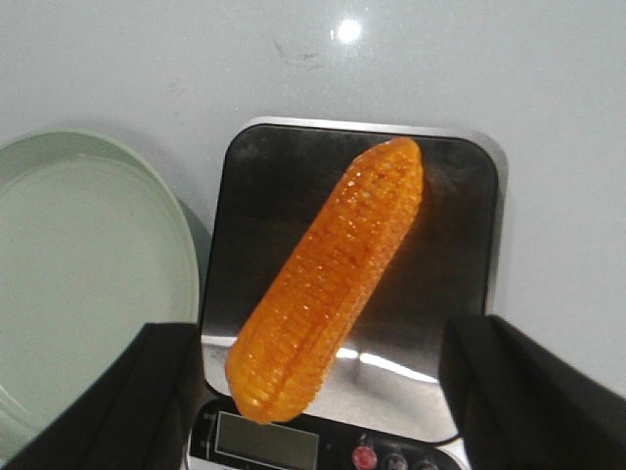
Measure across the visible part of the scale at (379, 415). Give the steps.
Actual span ≈ 12.7 cm
Opposite edges: (206, 287), (466, 315)
Apparent span = √((466 - 206)² + (315 - 287)²) = 262 px
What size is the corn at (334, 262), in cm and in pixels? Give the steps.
Actual span ≈ 13.2 cm
Opposite edges: (248, 417), (403, 138)
Apparent span = √((403 - 248)² + (417 - 138)²) = 319 px
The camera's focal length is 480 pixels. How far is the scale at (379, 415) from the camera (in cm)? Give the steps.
Distance = focal length × actual span / apparent span = 480 × 12.7 / 262 = 23.3 cm
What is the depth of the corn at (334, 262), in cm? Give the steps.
Distance = focal length × actual span / apparent span = 480 × 13.2 / 319 = 19.9 cm
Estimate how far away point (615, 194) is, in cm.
24.1
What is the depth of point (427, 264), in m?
0.22
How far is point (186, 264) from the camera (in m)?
0.28
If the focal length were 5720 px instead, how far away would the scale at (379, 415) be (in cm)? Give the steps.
Distance = focal length × actual span / apparent span = 5720 × 12.7 / 262 = 277.3 cm
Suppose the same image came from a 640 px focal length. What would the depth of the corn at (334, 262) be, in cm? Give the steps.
Distance = focal length × actual span / apparent span = 640 × 13.2 / 319 = 26.5 cm
